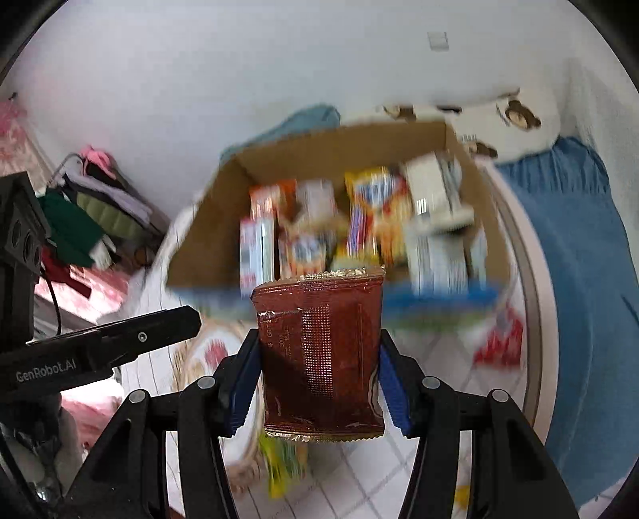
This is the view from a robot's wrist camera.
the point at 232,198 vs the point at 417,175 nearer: point at 417,175
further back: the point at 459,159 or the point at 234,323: point at 234,323
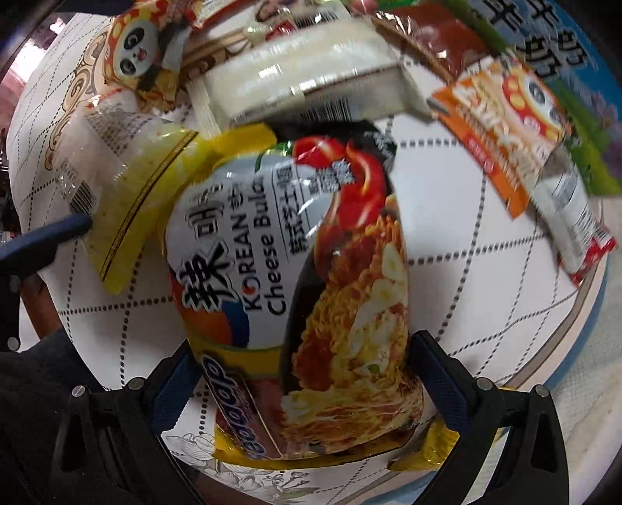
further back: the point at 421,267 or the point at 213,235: point at 421,267
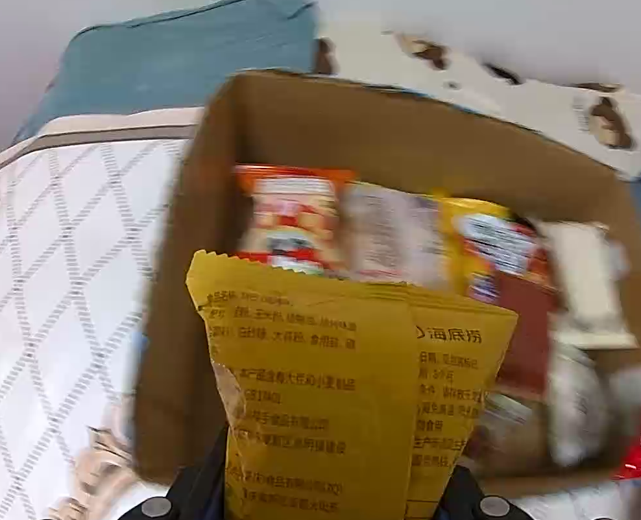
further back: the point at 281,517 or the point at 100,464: point at 100,464
